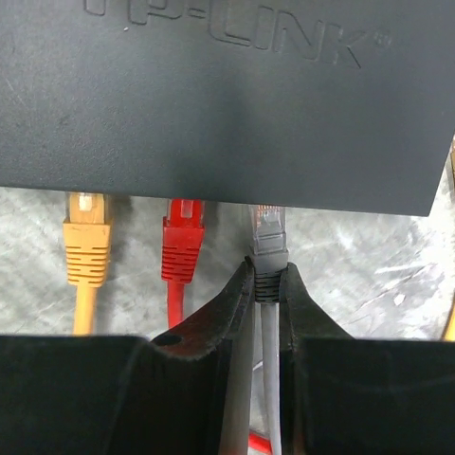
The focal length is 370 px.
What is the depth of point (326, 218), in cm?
15.4
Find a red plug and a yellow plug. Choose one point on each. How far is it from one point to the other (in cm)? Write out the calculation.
Red plug: at (183, 223), depth ≈ 12.5 cm
Yellow plug: at (88, 225), depth ≈ 11.6 cm
Offset across the image ≈ 2.7 cm
Depth offset = 12.5 - 11.6 = 0.9 cm
Total distance = √(offset across the image² + depth offset²) = √(2.7² + 0.9²) = 2.8 cm
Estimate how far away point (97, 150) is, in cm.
9.8
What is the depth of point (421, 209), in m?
0.135
